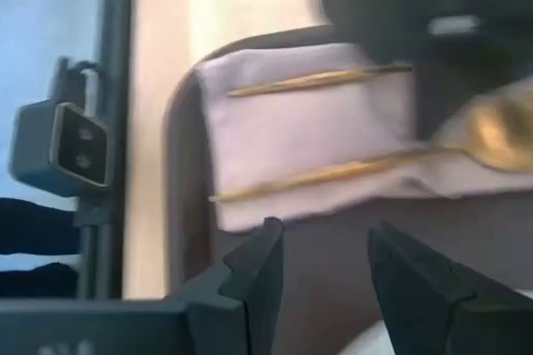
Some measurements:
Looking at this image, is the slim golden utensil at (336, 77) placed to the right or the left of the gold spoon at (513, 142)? Left.
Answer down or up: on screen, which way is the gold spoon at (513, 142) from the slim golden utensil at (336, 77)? Down.
